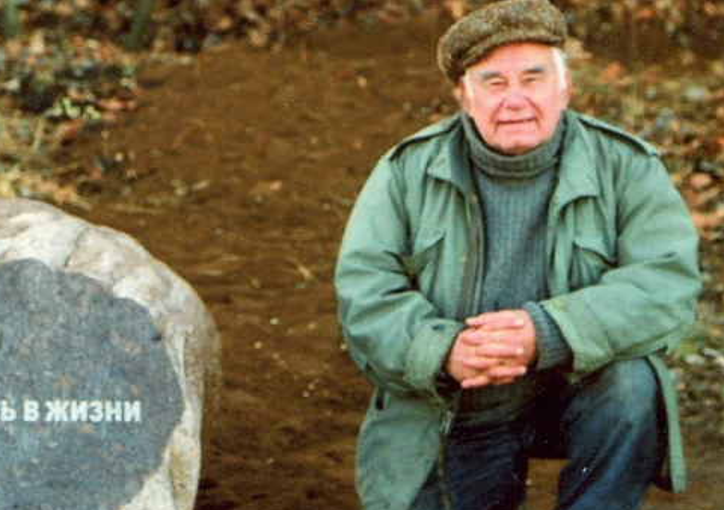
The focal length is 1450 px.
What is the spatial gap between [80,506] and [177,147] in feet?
14.5

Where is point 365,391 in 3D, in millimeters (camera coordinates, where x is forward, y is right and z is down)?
(5840, 14, 548)

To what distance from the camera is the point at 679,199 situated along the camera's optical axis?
4.14 meters

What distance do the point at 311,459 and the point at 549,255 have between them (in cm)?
152

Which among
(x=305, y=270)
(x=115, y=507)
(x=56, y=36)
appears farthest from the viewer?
(x=56, y=36)

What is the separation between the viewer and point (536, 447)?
4.39 metres

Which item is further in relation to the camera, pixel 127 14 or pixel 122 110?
pixel 127 14

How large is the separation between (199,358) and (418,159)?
849 mm

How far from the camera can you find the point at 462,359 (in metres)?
3.90

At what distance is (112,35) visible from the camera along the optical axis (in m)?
10.9

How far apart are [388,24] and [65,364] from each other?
7.42m

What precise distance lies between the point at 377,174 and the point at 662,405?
1.03 meters

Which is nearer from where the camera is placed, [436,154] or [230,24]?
[436,154]

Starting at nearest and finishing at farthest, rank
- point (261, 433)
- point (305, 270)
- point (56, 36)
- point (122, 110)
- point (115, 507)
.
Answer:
point (115, 507), point (261, 433), point (305, 270), point (122, 110), point (56, 36)

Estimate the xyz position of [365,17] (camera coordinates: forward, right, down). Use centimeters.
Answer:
(1156, 3, -188)

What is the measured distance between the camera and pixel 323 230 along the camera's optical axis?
7.33 meters

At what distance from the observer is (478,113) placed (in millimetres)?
4074

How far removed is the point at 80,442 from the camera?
4.02 meters

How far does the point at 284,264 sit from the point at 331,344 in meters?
0.84

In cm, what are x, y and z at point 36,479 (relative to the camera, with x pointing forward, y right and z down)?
(398, -90, 62)

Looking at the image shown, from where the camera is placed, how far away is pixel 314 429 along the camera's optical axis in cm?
548

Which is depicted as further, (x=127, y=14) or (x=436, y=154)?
(x=127, y=14)

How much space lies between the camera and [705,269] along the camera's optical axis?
707cm
